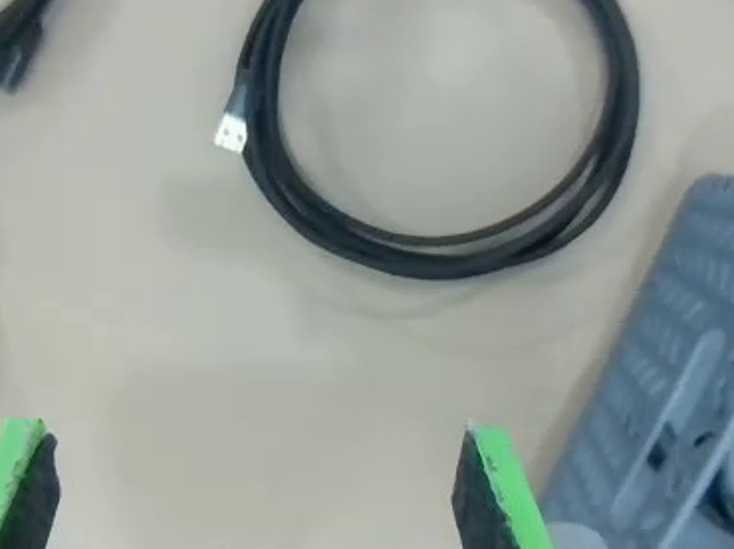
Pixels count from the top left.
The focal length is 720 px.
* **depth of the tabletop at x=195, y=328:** 324 millimeters
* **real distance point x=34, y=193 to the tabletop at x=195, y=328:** 99 millimeters
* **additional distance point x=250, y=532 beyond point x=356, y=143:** 46 millimeters
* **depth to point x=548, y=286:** 317 millimeters
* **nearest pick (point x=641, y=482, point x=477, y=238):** point x=641, y=482
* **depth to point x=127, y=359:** 328 millimeters
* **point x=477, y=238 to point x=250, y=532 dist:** 186 millimeters
